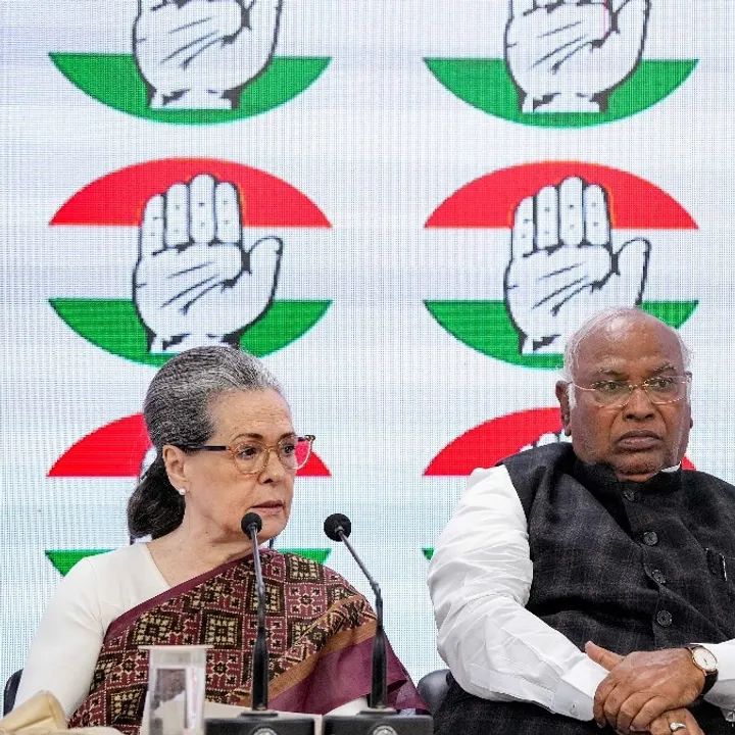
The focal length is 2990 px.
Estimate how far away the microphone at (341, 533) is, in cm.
431.2
